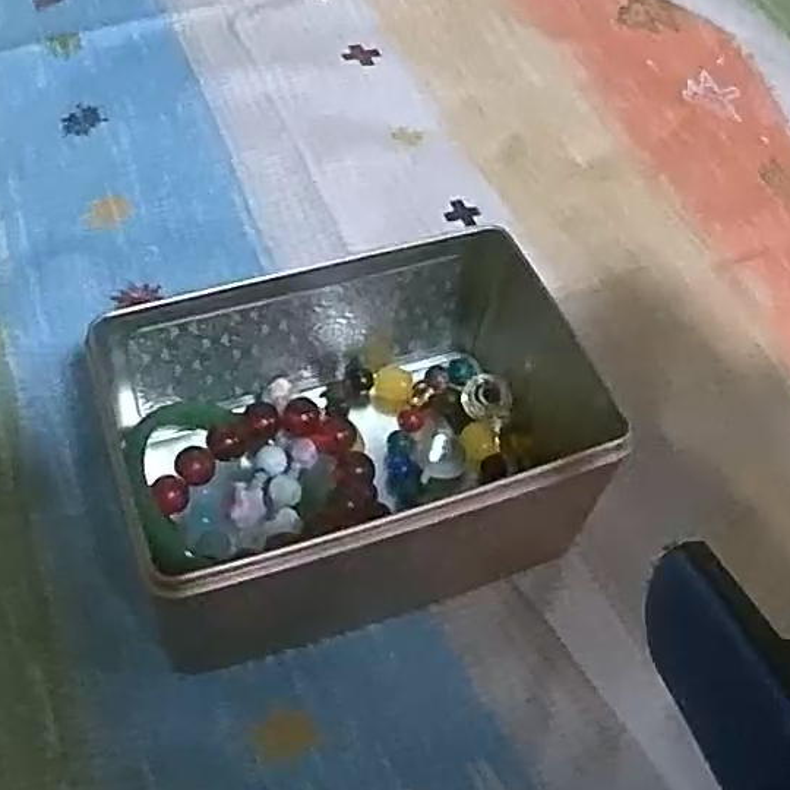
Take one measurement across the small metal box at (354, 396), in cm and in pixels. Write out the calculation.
Physical size ≈ 11.3 cm
Edges: (319, 266), (411, 608)
Size in pixels = sqrt((411 - 319)^2 + (608 - 266)^2) = 354 px
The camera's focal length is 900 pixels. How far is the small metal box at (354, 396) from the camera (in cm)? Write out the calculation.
Distance = focal length * physical size / size in pixels = 900 * 11.3 / 354 = 28.7 cm
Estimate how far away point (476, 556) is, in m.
0.259
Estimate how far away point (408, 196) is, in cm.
39.2
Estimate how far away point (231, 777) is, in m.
0.235
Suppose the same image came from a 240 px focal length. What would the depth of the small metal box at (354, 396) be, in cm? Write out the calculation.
Distance = focal length * physical size / size in pixels = 240 * 11.3 / 354 = 7.7 cm
